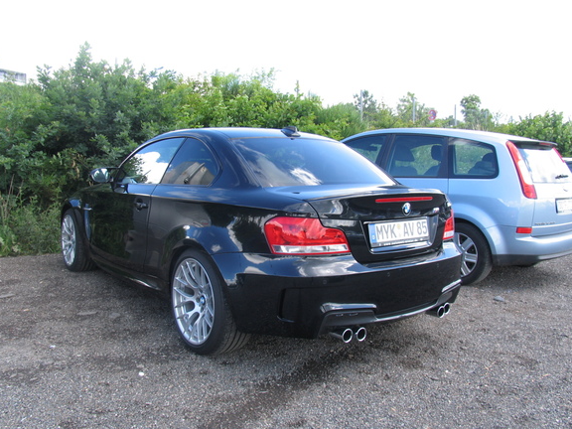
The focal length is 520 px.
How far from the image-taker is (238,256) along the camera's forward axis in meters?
3.01

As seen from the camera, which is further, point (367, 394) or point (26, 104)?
point (26, 104)

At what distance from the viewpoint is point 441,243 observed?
3.48m

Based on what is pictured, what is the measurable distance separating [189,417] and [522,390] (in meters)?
1.90

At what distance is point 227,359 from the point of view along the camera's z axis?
11.1 ft

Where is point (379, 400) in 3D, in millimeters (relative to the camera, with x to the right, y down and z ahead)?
(515, 1022, 2830)

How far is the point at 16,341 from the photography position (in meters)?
3.66

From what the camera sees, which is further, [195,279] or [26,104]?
[26,104]

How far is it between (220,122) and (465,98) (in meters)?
69.0

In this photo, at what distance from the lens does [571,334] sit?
13.1 ft

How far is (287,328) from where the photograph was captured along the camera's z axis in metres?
2.94

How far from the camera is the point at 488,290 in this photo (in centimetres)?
530

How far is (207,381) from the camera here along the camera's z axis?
3.05 meters

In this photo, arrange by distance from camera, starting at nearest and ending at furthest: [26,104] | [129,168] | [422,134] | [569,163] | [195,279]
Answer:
[195,279] < [129,168] < [422,134] < [26,104] < [569,163]

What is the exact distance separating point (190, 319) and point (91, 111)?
514 centimetres

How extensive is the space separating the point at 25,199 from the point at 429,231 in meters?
6.16

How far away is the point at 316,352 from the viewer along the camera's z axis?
11.6ft

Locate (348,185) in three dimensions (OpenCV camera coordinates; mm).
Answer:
(411, -194, 3414)

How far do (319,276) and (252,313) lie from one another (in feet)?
1.59

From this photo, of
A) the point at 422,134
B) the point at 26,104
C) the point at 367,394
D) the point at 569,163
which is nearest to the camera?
the point at 367,394

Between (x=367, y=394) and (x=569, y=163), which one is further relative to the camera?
(x=569, y=163)

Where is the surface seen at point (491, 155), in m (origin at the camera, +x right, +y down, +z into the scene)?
(2.13, -0.61, 5.35)

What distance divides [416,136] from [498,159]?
108 centimetres
